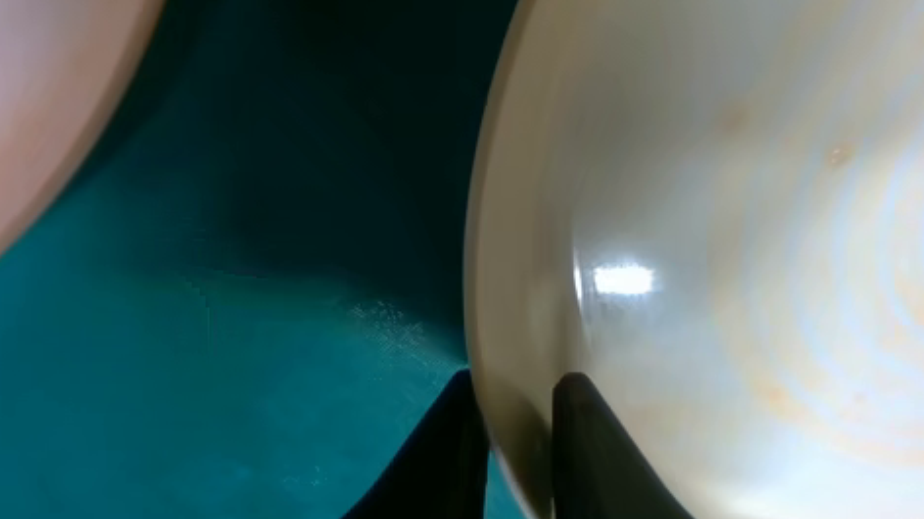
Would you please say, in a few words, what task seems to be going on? Gripping the rim of a dish
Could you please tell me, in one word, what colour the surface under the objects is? Teal
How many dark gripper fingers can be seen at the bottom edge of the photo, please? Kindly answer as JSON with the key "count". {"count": 2}
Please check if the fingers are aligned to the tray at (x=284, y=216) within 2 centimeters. No.
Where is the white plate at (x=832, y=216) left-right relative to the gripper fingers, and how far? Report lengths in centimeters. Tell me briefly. I'd say 4.8 centimeters to the right.
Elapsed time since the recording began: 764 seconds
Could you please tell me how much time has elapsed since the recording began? The elapsed time is 764 seconds.
